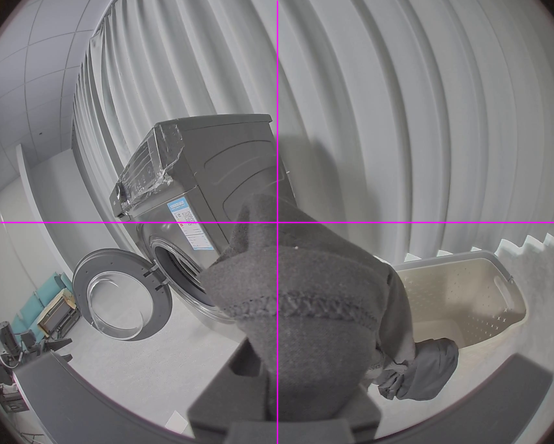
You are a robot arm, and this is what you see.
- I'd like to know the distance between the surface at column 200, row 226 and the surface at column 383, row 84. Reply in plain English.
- That's roughly 697 millimetres.
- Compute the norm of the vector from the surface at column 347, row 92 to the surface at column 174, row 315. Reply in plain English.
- About 1651 millimetres apart.
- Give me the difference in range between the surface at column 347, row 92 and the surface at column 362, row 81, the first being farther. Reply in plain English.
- Approximately 74 millimetres.
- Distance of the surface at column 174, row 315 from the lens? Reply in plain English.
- The camera is 1018 millimetres from the surface at column 174, row 315.
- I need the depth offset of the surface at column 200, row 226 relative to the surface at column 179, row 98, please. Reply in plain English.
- Close to -486 millimetres.
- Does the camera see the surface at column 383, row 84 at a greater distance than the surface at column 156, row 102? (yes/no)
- No
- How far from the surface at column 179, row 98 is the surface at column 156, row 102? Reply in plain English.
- Around 213 millimetres, point to point.
